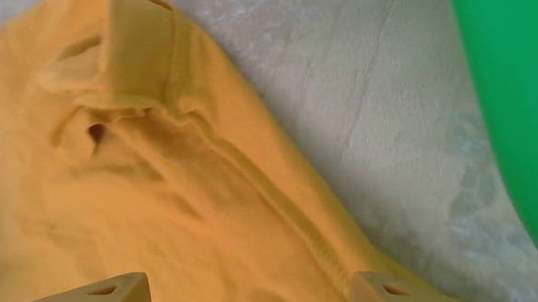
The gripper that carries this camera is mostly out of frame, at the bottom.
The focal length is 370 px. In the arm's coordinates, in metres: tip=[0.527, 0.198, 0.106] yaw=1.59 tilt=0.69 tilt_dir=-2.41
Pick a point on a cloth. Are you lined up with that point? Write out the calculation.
Cloth: pixel (126, 153)
Where the gripper would land if it went straight down: (328, 244)
Gap right in the image ≈ -0.138 m
Gap up in the image ≈ 0.042 m
Image right, in the arm's axes = (cos(yaw), sin(yaw)) = (cos(1.59), sin(1.59)) = (-0.019, 1.000)
Image up, in the arm's axes = (-sin(yaw), cos(yaw)) = (-1.000, -0.019)
Move = gap right × image right + gap up × image up = -0.138 × (-0.019, 1.000) + 0.042 × (-1.000, -0.019) = (-0.039, -0.139) m
New position = tip + move = (0.527, 0.198) + (-0.039, -0.139) = (0.488, 0.059) m
Distance to move = √((-0.039)² + (-0.139)²) = 0.144 m
Lined up (within 0.02 m)? 0.144 ≥ 0.02, so no
